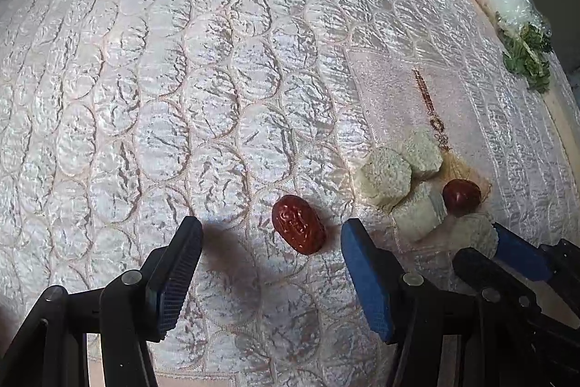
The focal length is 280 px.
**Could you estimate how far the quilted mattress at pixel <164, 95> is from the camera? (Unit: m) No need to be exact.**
0.15

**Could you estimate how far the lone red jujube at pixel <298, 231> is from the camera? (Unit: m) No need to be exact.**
0.12

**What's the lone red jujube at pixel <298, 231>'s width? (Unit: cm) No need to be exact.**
2

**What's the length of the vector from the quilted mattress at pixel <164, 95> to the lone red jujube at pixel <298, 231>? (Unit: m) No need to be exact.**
0.10

